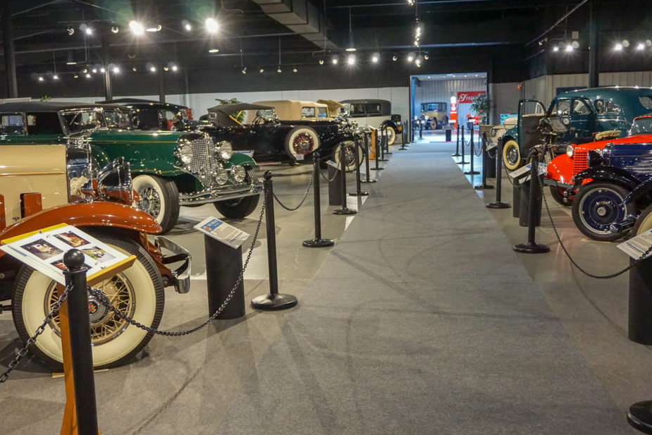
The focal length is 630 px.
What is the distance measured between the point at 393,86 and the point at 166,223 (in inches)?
1076

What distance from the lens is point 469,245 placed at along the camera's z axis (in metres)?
7.10

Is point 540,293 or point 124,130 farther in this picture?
point 124,130

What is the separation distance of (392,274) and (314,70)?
29.5 m

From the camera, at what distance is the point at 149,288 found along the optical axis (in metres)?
3.80

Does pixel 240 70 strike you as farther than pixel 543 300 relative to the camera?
Yes

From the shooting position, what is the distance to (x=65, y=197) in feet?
14.0

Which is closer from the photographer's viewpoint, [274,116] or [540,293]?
[540,293]

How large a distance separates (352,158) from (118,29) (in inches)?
418

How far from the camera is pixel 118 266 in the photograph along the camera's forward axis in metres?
2.66

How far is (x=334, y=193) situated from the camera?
35.1ft

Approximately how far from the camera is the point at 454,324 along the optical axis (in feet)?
14.5

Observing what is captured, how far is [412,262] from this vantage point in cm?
636

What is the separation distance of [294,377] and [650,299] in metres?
2.27

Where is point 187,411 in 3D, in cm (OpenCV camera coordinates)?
(-71, 99, 320)

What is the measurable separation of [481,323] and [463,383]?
1.07 metres

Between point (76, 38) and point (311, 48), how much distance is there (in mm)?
11015

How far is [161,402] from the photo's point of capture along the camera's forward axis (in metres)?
3.32

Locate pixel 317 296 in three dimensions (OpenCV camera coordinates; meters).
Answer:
(-0.07, 0.66, 5.24)

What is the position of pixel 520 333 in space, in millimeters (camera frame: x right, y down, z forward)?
(1310, 783, 4210)

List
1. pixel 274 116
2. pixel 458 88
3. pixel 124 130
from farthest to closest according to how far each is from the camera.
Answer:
pixel 458 88, pixel 274 116, pixel 124 130

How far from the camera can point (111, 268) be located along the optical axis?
262cm

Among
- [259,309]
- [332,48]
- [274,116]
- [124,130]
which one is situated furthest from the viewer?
[332,48]
